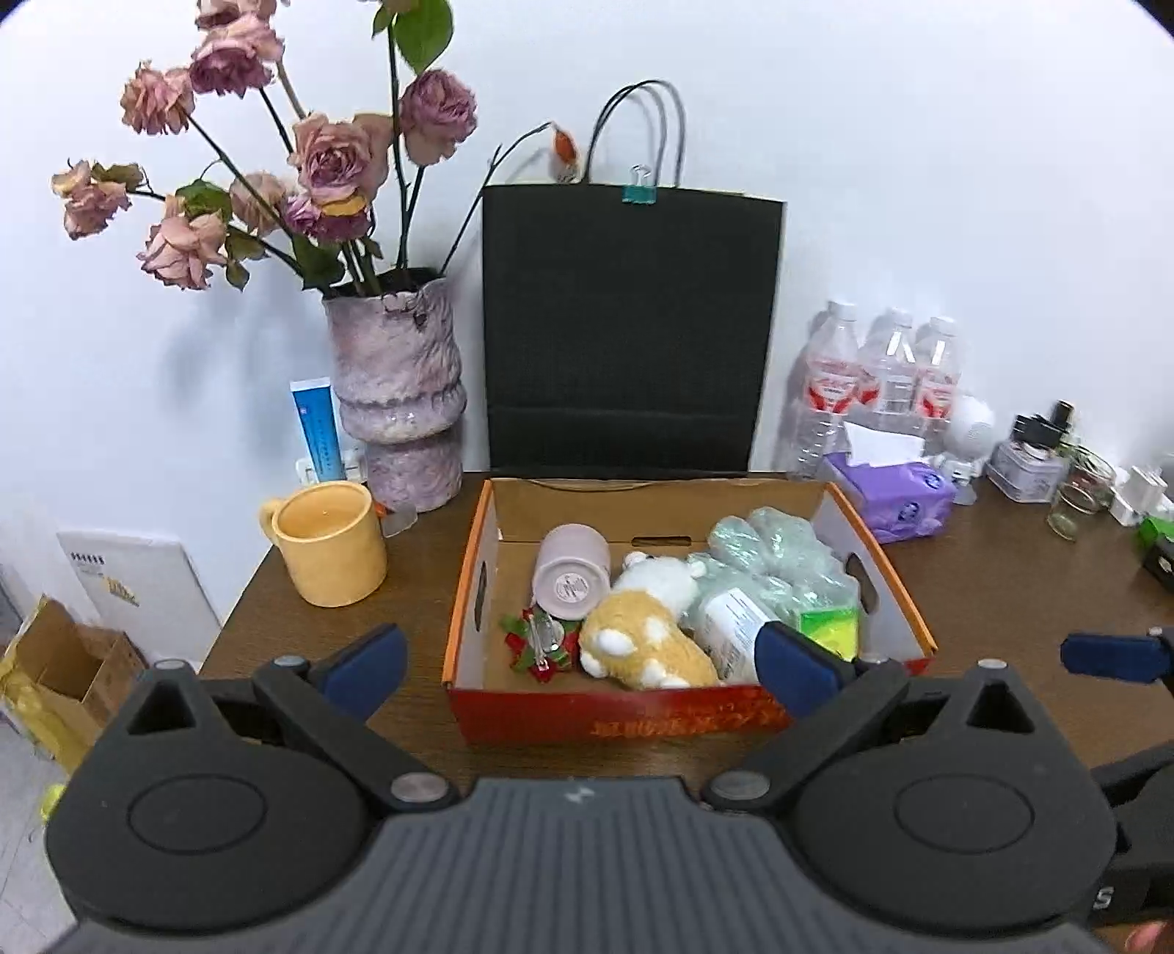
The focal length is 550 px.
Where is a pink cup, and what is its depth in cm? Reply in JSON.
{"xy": [572, 571], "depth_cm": 38.4}
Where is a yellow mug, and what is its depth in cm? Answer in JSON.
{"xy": [332, 541], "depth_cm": 41.9}
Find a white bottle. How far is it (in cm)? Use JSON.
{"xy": [833, 352], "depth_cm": 53.9}
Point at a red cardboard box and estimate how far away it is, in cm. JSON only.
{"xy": [503, 707], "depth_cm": 31.4}
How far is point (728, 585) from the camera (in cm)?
39.4
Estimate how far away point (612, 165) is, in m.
0.482
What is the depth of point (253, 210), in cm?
38.5
